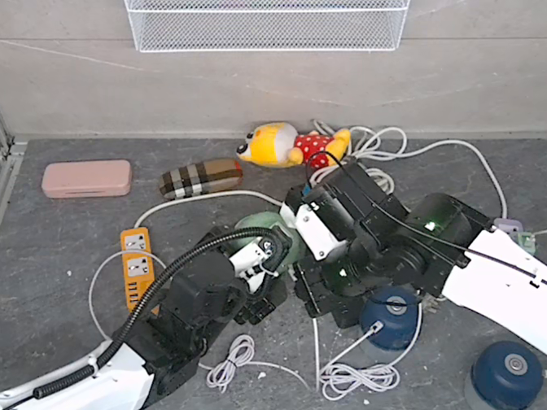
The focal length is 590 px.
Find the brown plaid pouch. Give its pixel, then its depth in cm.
(213, 175), 112.5 cm
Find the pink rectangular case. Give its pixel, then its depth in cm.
(59, 177), 114.8 cm
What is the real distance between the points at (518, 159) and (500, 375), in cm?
55.1
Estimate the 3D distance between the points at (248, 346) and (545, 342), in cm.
52.1
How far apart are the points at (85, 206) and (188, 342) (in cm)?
56.0
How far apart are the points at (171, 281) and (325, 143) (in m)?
0.563
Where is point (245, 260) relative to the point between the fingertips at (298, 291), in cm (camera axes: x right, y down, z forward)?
-6.7, -4.3, -3.0
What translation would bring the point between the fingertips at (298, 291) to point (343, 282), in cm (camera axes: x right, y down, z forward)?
4.1, -3.1, -12.5
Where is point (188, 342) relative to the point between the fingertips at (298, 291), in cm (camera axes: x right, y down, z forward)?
-12.6, 3.5, -12.0
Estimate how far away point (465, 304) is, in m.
0.518
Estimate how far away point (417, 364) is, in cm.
92.6
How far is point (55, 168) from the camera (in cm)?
116.0
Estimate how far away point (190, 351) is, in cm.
64.2
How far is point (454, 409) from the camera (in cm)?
87.9
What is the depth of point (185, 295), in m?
0.616
